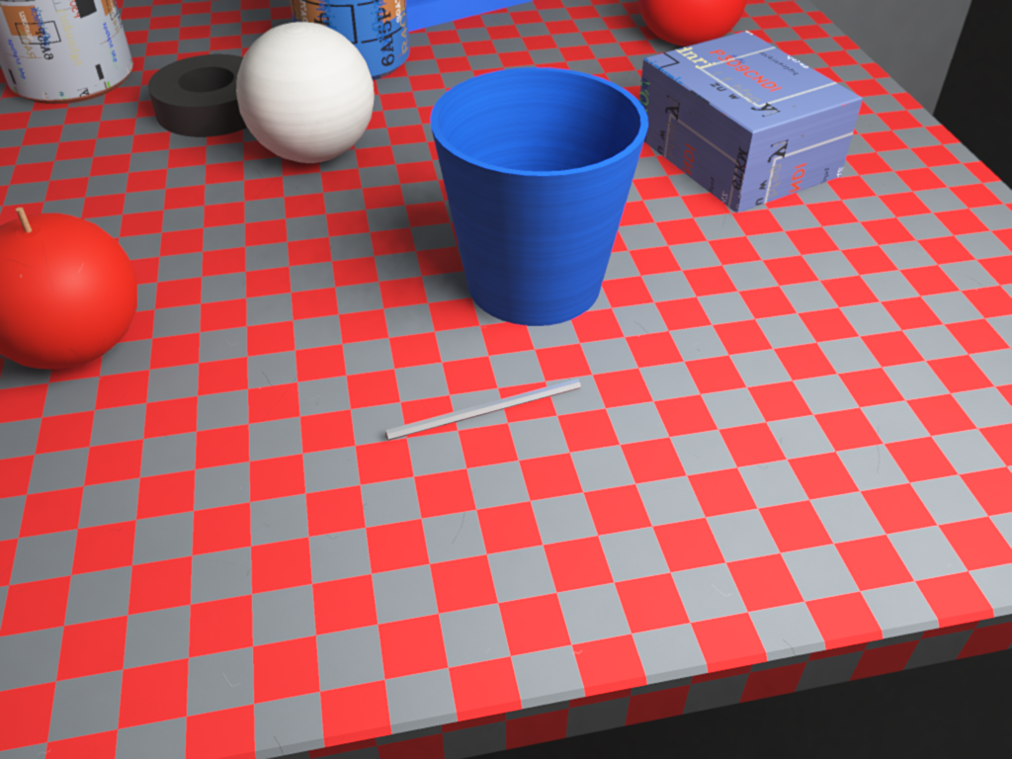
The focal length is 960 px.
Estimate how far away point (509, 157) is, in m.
0.44
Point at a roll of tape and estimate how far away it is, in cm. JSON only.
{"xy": [198, 107], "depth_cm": 53.5}
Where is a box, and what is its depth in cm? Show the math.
Location: (746, 119)
Endpoints: (643, 64), (838, 177)
Size in the image = √((838 - 643)² + (177 - 64)²) = 225 px
True size ≈ 12.1 cm
Distance = focal length · true size / size in the image = 960 · 12.1 / 225 = 51.6 cm
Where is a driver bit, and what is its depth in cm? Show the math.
Location: (481, 409)
Endpoints: (386, 435), (579, 383)
Size in the image = √((579 - 386)² + (435 - 383)²) = 200 px
True size ≈ 8.3 cm
Distance = focal length · true size / size in the image = 960 · 8.3 / 200 = 39.8 cm
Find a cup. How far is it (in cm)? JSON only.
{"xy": [536, 216], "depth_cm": 37.7}
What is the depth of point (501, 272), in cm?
40.7
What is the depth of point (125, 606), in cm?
32.4
